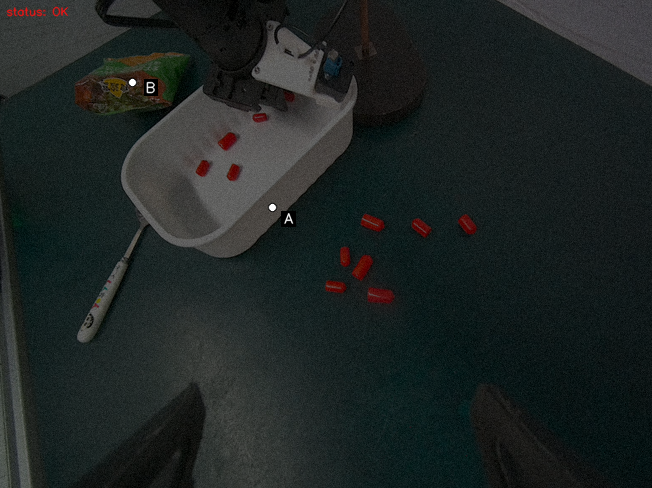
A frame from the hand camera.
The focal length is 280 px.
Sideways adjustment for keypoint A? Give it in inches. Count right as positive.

-2.5

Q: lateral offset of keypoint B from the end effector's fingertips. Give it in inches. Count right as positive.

-10.3

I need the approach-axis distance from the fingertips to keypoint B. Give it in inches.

13.8

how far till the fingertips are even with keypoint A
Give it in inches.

8.7

